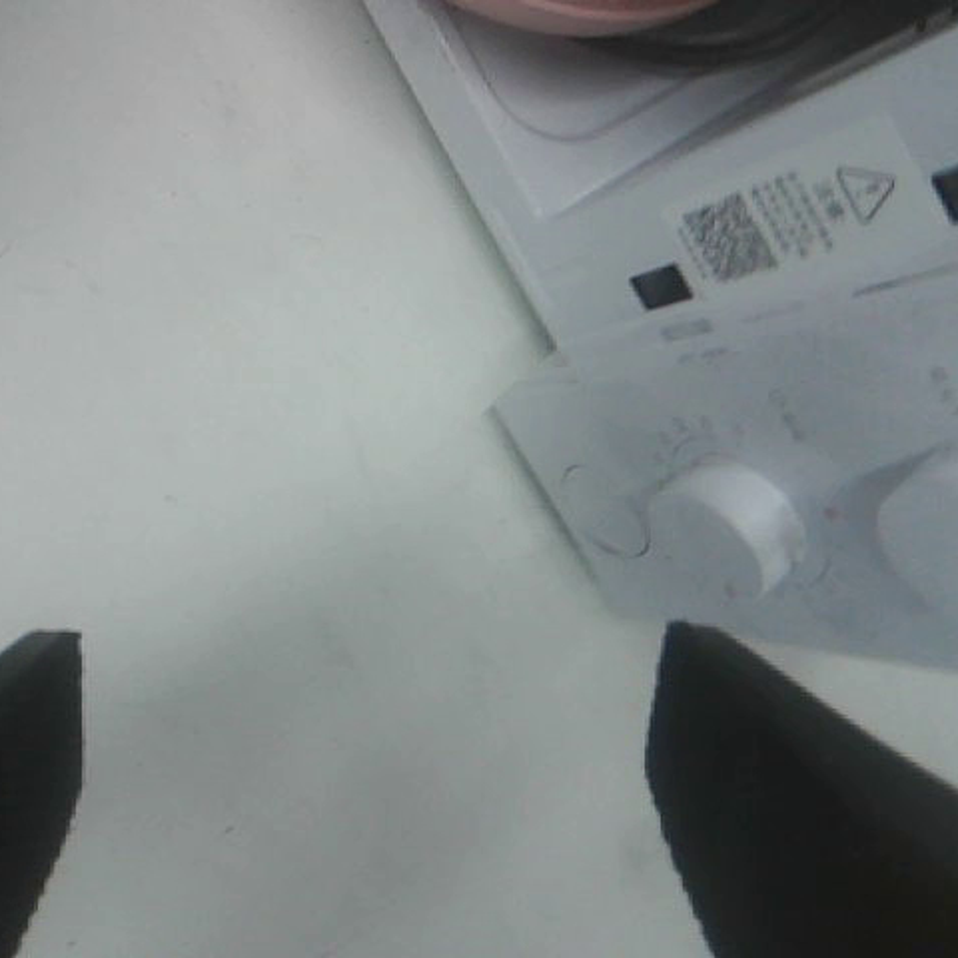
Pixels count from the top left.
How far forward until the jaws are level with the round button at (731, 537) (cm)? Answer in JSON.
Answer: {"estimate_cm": 12.6}
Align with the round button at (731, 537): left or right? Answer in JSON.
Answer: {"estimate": "right"}
